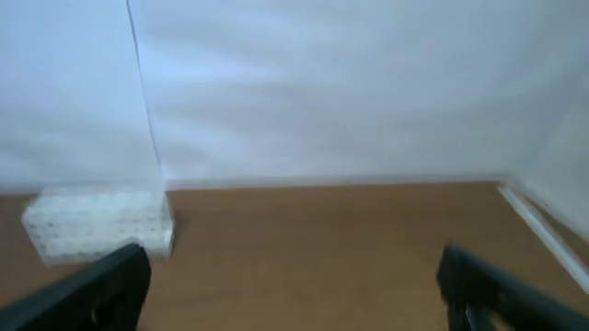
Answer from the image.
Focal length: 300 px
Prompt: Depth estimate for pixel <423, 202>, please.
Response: 23.6 inches.

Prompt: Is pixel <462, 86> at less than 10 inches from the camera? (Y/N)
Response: N.

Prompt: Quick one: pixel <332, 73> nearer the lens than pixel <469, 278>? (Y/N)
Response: N.

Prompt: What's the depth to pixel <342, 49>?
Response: 20.3 inches.

